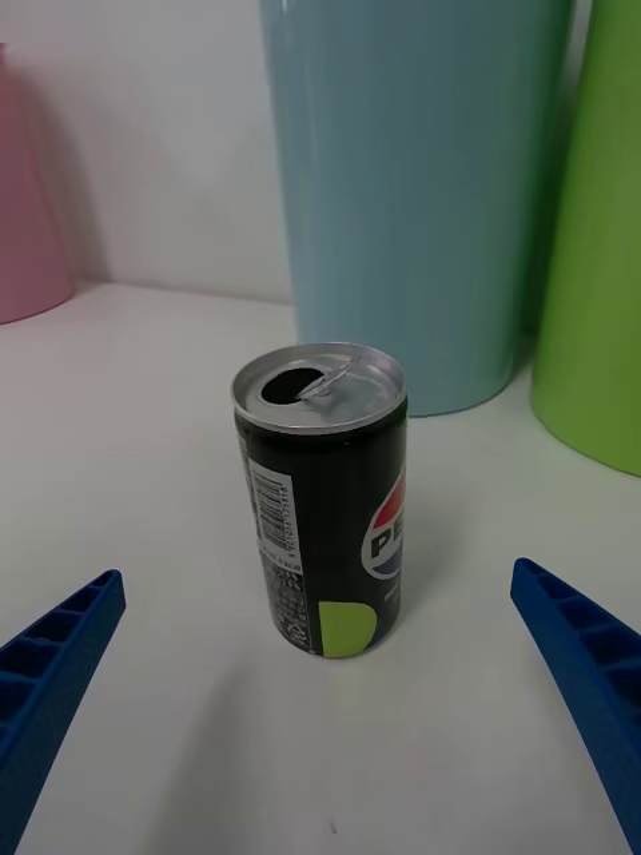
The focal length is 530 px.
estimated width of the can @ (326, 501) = 48 millimeters
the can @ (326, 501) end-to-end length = 112 millimeters
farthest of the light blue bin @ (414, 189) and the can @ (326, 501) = the light blue bin
